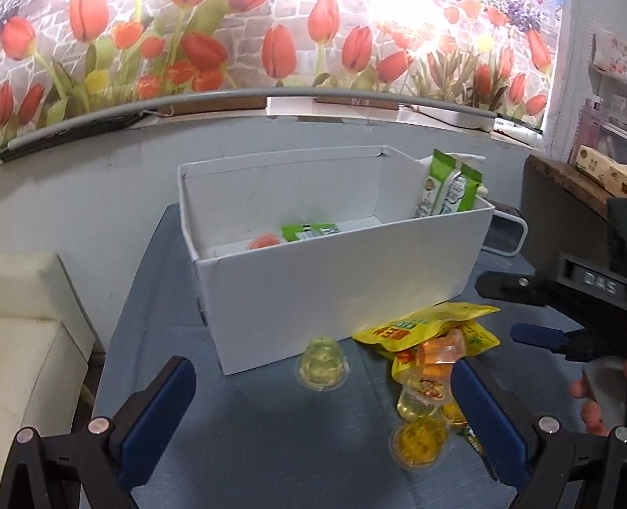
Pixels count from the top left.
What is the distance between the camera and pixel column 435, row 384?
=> ~20.8 centimetres.
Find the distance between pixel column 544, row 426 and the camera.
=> ~5.6 centimetres.
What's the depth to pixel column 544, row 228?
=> ~80.6 centimetres.
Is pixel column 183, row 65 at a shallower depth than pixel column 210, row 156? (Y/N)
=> Y.
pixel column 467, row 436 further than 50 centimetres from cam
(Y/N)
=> N.
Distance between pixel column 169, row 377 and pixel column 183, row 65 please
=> ~52.6 centimetres.
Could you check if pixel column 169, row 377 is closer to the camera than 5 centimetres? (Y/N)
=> N.
